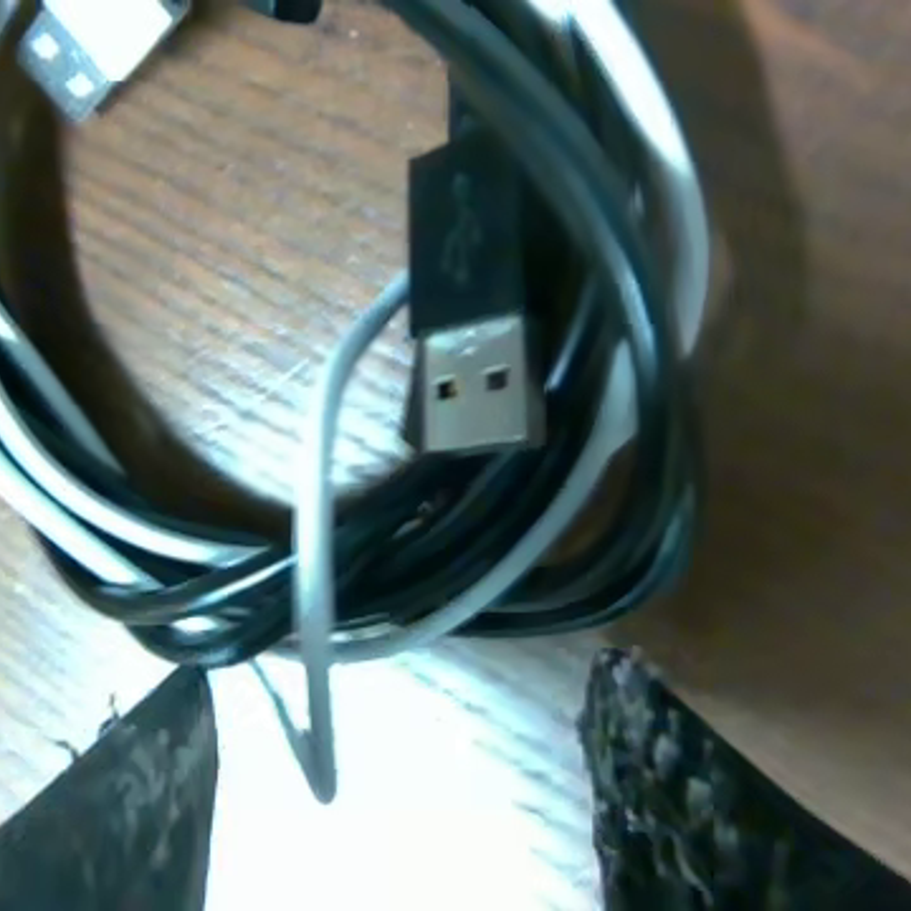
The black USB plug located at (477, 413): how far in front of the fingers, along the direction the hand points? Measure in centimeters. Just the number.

1.0

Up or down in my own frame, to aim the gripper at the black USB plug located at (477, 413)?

up

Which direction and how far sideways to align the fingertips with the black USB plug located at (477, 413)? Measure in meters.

right by 0.010

